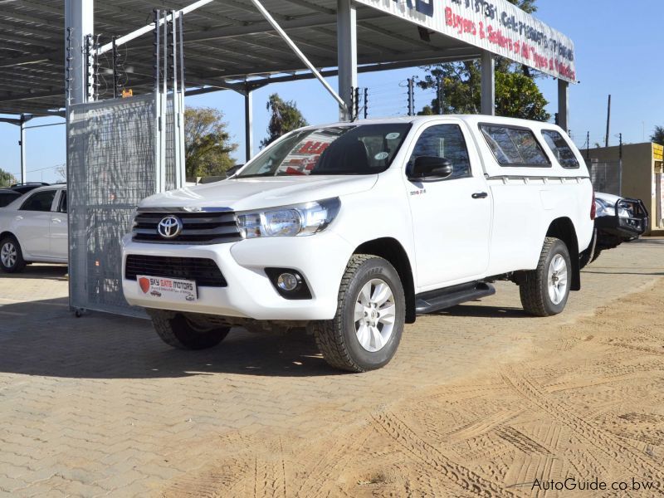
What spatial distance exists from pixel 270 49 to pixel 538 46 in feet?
24.6

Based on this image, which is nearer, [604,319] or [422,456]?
[422,456]

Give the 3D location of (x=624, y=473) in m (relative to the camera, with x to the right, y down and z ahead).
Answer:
(1.41, 1.08, 3.93)

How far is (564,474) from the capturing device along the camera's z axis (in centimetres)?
394

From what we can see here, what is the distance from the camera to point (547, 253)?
8273 mm

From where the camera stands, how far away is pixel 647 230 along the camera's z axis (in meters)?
24.4

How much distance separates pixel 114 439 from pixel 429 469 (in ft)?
6.06

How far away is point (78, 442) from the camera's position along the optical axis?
15.3 feet

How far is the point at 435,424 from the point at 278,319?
1.40 m

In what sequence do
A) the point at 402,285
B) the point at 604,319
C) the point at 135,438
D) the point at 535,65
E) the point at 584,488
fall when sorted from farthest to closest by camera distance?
the point at 535,65 > the point at 604,319 > the point at 402,285 > the point at 135,438 > the point at 584,488

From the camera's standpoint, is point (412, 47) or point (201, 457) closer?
point (201, 457)

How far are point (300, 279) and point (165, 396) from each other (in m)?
1.25

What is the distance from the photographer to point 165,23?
842 centimetres

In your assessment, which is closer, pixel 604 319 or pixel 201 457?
pixel 201 457

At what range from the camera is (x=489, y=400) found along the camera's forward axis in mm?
5305

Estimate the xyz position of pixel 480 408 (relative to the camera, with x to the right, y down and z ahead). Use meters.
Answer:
(0.94, 1.00, 5.11)

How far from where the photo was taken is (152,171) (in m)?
8.56

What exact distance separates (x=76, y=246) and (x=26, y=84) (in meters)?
22.3

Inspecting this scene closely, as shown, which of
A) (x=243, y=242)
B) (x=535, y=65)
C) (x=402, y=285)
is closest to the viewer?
(x=243, y=242)

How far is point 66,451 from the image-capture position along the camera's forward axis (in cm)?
450

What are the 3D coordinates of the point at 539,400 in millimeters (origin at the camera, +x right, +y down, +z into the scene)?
(1346, 984, 5285)

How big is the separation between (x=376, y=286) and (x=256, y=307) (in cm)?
102

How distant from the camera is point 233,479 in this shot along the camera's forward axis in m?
4.00
